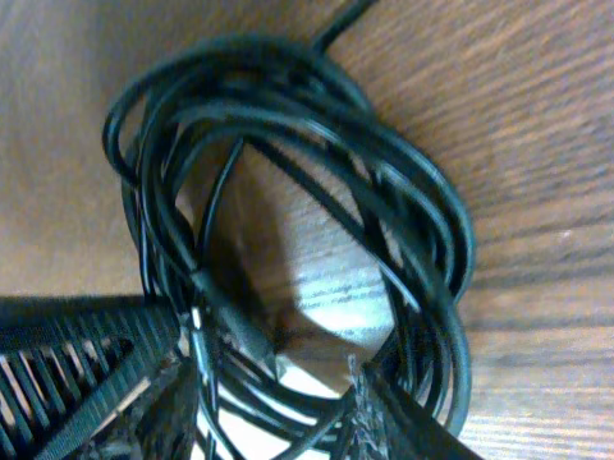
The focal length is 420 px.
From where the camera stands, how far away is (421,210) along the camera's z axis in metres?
0.09

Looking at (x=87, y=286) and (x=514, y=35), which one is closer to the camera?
(x=514, y=35)

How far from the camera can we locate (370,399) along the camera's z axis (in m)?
0.08

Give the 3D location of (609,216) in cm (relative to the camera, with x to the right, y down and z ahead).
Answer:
(5.7, -0.3, 8.1)

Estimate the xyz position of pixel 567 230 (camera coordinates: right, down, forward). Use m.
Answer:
(0.052, 0.000, 0.086)

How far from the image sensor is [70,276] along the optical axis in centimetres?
22.0

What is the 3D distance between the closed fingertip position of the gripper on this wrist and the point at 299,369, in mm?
53

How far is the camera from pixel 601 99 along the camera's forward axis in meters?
0.07

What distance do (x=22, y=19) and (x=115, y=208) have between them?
0.08 m

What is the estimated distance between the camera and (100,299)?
0.12m

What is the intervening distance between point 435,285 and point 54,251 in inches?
8.25

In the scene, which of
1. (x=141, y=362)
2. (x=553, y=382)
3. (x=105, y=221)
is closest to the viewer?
(x=553, y=382)

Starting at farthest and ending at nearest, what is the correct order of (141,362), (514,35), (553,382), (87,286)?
1. (87,286)
2. (141,362)
3. (553,382)
4. (514,35)

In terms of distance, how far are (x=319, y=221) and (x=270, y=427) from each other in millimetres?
78

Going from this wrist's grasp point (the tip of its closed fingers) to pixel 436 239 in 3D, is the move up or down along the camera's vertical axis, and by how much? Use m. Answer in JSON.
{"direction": "up", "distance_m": 0.032}

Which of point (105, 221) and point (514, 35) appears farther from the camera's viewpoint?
point (105, 221)

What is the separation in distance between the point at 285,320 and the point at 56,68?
13.3 centimetres

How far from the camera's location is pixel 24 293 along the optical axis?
10.68 inches

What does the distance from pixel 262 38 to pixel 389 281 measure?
67 millimetres

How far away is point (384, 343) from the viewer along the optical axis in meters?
0.12

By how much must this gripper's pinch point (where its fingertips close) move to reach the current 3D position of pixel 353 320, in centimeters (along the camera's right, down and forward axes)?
(2.0, -0.8, 2.9)

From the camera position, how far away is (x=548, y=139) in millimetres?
82

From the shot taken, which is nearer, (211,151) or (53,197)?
(211,151)

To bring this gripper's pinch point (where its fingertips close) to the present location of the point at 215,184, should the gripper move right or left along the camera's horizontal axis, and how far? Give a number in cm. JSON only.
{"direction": "left", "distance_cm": 2.2}

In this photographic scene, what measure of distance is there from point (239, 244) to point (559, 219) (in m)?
0.09

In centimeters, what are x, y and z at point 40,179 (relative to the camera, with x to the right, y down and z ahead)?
(-13.3, -2.5, 19.8)

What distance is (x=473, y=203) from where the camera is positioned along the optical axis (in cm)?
9.4
